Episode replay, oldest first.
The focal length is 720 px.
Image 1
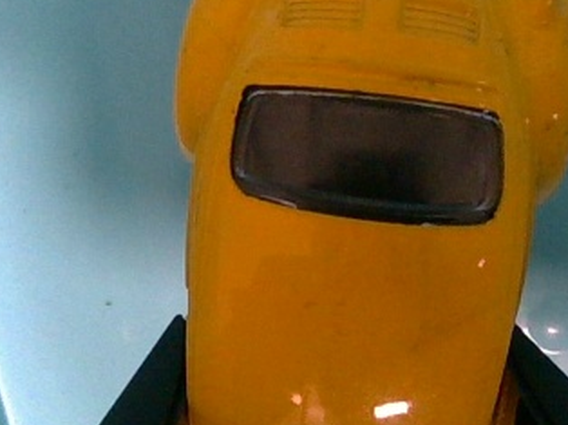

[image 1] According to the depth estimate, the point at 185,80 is 9 cm from the camera.
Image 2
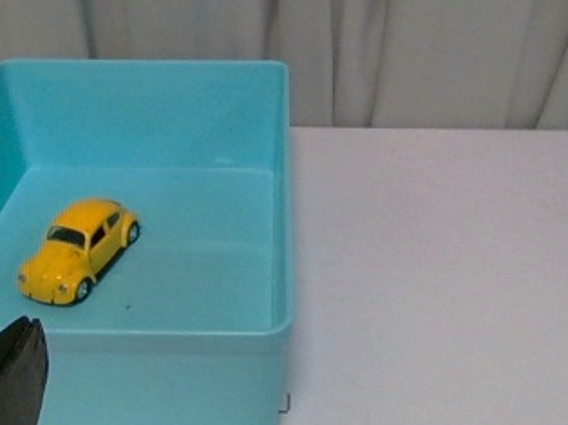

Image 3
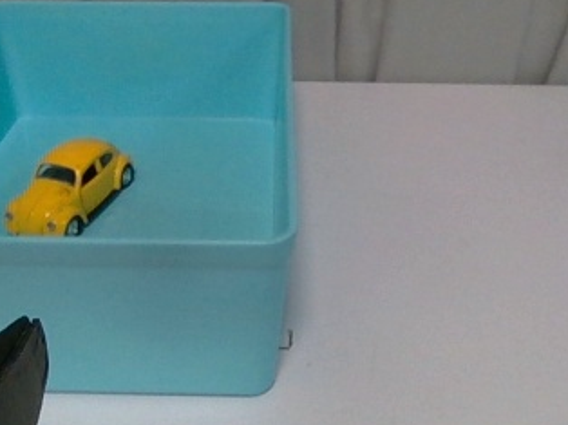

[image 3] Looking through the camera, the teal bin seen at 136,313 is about 32 cm away.
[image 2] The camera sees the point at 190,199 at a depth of 59 cm.
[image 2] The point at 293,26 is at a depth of 61 cm.
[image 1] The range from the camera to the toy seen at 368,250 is 7 cm.
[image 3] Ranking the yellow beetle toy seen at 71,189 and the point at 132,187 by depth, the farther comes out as the point at 132,187.
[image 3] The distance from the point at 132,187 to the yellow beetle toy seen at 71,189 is 9 cm.
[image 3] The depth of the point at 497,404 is 39 cm.
